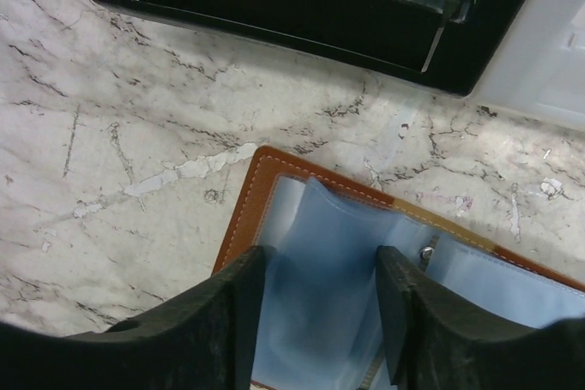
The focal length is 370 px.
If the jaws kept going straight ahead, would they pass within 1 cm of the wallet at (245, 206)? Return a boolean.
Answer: False
